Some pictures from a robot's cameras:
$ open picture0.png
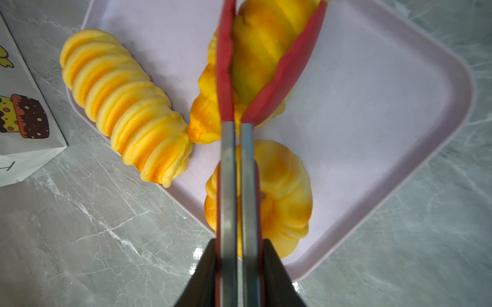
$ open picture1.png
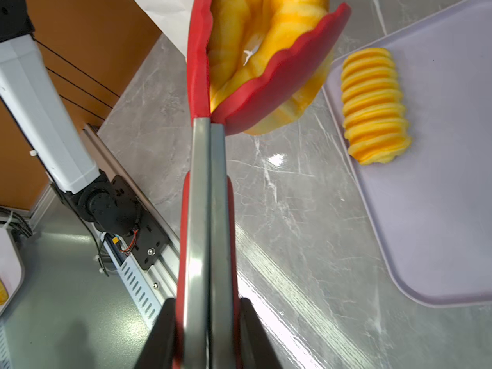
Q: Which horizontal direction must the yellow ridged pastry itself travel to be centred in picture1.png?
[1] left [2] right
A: 1
